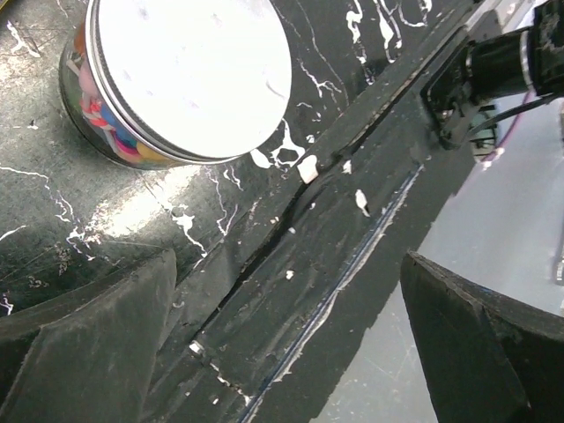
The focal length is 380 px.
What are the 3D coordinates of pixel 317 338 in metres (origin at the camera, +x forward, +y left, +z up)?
(0.274, -0.026, -0.092)

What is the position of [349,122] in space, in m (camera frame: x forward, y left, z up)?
(0.300, -0.053, 0.070)

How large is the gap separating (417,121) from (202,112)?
0.27m

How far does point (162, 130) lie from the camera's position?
13.7 cm

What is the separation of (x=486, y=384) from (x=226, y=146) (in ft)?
0.39

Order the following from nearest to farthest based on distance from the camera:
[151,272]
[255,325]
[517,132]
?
[151,272] → [255,325] → [517,132]

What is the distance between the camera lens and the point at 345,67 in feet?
0.96

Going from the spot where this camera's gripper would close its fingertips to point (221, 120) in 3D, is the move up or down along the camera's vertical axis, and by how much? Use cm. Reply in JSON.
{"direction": "up", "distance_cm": 5.5}

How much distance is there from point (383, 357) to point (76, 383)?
287 mm

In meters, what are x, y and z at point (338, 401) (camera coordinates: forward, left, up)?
(0.287, -0.044, -0.145)

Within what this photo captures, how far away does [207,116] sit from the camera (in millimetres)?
148

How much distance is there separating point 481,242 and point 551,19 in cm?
23.5

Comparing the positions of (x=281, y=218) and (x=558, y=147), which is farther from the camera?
(x=558, y=147)

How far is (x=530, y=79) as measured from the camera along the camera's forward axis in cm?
35.2

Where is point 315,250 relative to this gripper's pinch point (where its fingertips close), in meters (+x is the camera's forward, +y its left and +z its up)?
(0.128, -0.023, -0.009)

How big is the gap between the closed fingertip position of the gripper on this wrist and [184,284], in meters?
0.09

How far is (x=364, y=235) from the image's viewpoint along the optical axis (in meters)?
0.31

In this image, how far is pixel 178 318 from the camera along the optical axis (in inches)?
8.51

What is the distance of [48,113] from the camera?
0.17 m

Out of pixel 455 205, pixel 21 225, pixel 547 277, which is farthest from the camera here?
pixel 547 277

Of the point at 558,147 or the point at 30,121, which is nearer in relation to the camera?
the point at 30,121

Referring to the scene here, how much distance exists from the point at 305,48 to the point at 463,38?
9.65 inches

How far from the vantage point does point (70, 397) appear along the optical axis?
0.267 feet

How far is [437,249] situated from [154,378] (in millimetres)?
287

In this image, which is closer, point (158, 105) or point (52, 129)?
point (158, 105)

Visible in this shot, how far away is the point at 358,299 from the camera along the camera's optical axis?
0.986ft

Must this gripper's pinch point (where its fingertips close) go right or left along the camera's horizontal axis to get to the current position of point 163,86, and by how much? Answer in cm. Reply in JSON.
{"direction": "left", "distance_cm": 4.4}
